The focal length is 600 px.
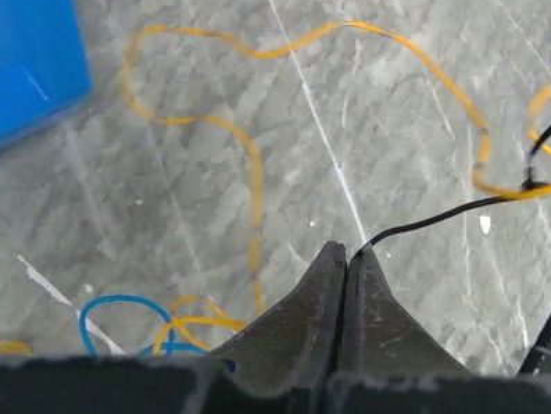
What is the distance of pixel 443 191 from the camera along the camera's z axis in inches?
12.17

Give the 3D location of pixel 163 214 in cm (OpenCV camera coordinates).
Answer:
(-4.3, 0.3, 24.6)

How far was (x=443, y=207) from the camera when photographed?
12.12 inches

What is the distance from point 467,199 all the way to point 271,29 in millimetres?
137

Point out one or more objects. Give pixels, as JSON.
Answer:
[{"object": "long yellow cable", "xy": [253, 150]}, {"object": "black cable", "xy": [442, 216]}]

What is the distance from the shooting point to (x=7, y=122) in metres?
0.174

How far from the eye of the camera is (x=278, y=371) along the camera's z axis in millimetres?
75

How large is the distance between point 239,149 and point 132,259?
0.063 metres

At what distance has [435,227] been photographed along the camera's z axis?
0.304 m

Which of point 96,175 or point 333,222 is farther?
point 333,222

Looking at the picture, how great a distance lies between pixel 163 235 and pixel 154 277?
0.053ft

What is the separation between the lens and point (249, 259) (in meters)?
0.259

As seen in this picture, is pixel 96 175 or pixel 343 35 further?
pixel 343 35

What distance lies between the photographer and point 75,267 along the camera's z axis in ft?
0.758

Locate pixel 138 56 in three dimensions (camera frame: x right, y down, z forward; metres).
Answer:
(-0.053, -0.060, 0.248)

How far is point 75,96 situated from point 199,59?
85mm

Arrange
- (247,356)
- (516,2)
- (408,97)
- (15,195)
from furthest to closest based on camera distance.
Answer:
(516,2)
(408,97)
(15,195)
(247,356)

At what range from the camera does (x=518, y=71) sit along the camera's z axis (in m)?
0.345
